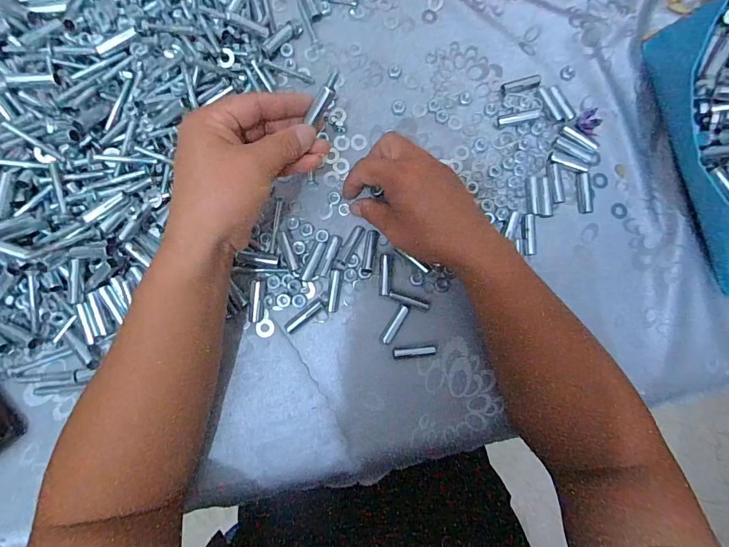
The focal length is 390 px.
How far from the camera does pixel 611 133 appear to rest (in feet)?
1.321

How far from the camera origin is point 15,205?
1.109 ft

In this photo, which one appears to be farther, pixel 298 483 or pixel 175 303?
pixel 298 483

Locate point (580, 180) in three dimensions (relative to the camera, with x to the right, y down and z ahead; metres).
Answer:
(0.216, -0.093, 0.393)

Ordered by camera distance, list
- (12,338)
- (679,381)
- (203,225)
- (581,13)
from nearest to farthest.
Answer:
1. (203,225)
2. (12,338)
3. (679,381)
4. (581,13)

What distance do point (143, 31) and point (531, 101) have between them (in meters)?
0.375

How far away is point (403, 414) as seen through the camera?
1.191ft

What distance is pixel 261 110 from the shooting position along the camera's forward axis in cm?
28.2

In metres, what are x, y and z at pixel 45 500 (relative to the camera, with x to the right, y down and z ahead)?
(-0.208, 0.148, 0.255)

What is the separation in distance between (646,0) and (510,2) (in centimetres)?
14.8

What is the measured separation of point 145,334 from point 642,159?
1.574ft

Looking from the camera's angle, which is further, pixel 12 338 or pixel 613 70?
pixel 613 70

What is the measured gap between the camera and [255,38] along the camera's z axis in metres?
0.388

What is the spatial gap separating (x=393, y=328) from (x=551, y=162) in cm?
23.2

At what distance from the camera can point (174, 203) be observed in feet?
0.858

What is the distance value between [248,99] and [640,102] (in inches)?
15.76

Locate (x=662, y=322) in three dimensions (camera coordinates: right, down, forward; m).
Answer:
(0.289, 0.047, 0.379)

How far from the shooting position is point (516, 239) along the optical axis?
0.377 meters

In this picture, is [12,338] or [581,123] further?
[581,123]

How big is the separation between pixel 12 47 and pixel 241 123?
262mm

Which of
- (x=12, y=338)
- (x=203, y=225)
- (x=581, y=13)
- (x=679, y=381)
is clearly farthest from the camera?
(x=581, y=13)

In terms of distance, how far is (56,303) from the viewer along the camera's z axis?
1.160 ft

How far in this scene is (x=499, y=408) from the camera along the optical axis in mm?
363
